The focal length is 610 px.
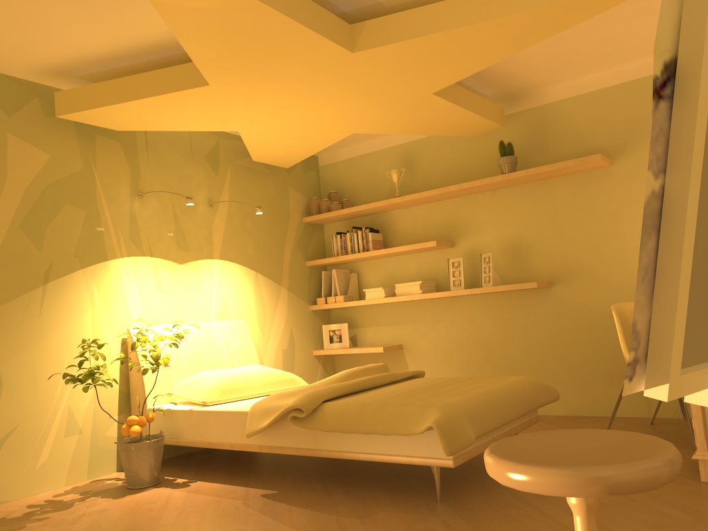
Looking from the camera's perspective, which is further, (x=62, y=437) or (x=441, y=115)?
(x=441, y=115)

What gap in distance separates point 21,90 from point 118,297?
1360 mm

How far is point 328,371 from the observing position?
18.4 ft

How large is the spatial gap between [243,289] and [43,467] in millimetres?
1912

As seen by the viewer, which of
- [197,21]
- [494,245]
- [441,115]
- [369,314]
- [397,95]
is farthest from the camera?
[369,314]

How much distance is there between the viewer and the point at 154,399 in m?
3.86

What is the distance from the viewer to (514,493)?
2.71 metres

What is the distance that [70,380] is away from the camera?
126 inches

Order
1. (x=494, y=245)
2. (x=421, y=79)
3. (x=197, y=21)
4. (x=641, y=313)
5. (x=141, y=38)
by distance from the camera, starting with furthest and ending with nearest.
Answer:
(x=494, y=245)
(x=421, y=79)
(x=141, y=38)
(x=197, y=21)
(x=641, y=313)

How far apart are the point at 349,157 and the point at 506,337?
2.17 meters

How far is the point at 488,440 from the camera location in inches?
113

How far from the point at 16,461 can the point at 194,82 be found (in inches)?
90.2

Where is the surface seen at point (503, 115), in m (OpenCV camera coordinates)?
(1.12, -1.12, 4.60)

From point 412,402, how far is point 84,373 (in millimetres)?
1766

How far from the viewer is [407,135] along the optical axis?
17.3ft

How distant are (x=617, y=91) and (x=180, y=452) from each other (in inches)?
155

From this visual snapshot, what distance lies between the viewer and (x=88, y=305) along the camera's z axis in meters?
3.80

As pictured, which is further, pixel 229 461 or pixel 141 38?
pixel 229 461

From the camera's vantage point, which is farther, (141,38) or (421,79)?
(421,79)

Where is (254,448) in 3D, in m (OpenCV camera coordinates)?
(-0.53, 0.97, 3.24)

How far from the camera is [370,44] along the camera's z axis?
3.06 meters

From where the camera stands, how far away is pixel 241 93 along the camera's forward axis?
3.50 metres

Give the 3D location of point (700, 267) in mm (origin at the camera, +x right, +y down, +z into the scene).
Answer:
(314, 2, 554)
